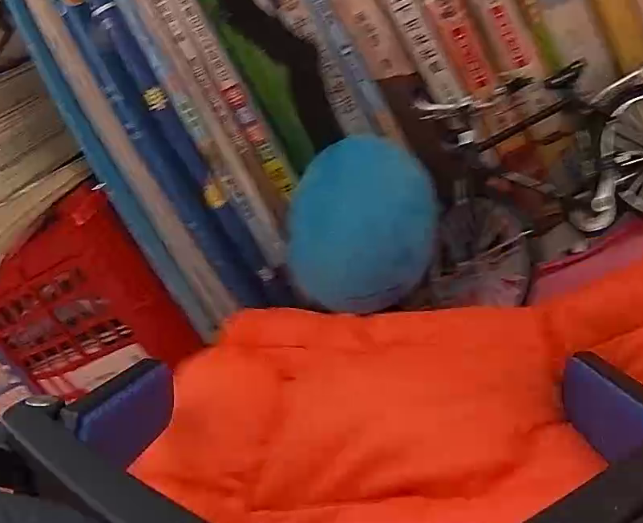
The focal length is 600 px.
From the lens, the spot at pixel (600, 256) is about 24 cm away.
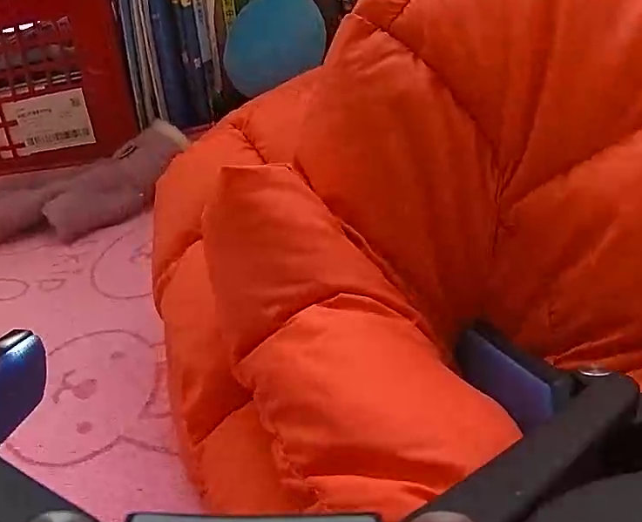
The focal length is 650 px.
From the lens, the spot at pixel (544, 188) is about 14 cm away.
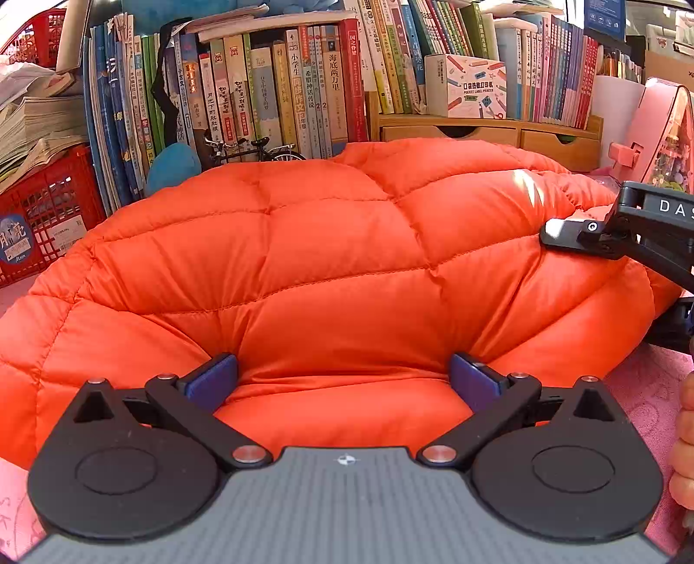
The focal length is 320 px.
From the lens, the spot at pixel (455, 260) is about 16 cm away.
